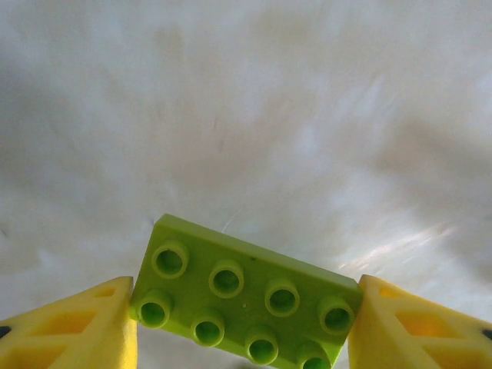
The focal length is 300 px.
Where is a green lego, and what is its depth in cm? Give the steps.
Pixel: (224, 292)
Edges: (227, 350), (263, 248)
Span in the image = √((263 - 227)² + (350 - 248)²) = 108 px
Real span ≈ 3.0 cm
Depth = focal length × real span / span in the image = 300 × 3.0 / 108 = 8.3 cm
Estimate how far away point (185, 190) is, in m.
0.119
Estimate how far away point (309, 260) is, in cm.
12.1
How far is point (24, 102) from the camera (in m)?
0.116
